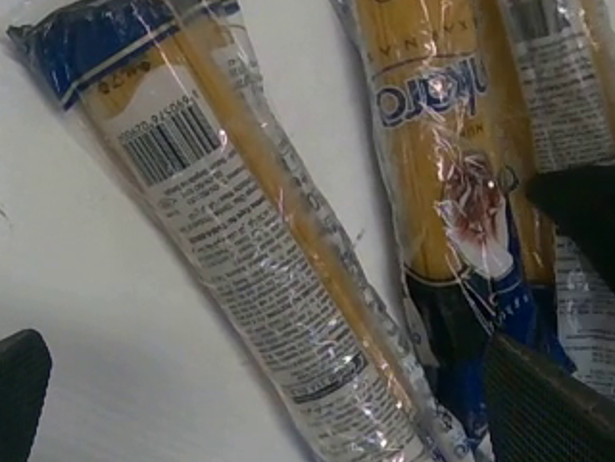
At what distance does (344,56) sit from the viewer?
32.1 centimetres

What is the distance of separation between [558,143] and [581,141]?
0.01 metres

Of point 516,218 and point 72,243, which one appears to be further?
point 516,218

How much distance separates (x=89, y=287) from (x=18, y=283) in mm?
24

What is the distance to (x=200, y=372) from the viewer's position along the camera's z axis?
11.10 inches

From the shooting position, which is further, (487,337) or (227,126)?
(487,337)

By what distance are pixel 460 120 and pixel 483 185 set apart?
2.9 centimetres

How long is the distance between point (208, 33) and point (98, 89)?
0.04 meters

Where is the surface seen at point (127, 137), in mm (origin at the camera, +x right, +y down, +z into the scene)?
(-57, -30, 240)

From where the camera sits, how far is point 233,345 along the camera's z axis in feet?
0.95

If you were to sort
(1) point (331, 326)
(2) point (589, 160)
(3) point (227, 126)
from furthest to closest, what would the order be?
(2) point (589, 160)
(1) point (331, 326)
(3) point (227, 126)

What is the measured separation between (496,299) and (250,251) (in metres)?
0.12

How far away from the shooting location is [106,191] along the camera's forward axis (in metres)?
0.26

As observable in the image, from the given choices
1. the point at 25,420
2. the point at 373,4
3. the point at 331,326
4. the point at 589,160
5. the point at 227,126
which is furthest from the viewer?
the point at 589,160

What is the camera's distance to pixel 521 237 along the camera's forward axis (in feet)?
1.18

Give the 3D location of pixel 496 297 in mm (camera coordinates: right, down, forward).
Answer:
(78, 28, 314)

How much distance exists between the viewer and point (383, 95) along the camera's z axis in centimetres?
30.7

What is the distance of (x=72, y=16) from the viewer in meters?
0.23

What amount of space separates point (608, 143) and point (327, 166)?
0.458ft

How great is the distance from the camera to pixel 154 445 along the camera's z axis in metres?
0.27

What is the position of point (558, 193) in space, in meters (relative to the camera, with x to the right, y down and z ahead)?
(0.113, -0.017, 0.344)

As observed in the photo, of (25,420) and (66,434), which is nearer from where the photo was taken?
(25,420)

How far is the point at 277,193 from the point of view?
256mm
